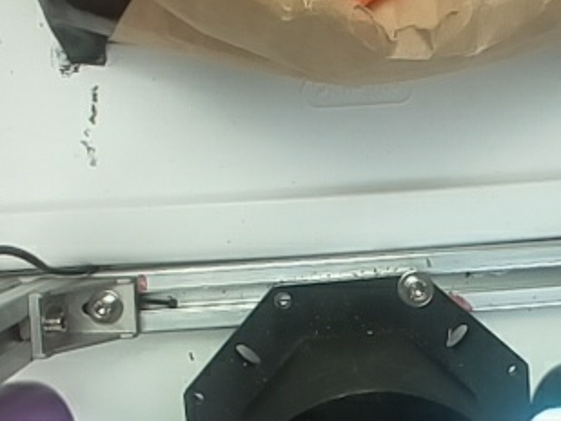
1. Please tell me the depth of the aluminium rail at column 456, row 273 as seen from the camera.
9.9 inches
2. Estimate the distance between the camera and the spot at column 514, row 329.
10.0 inches
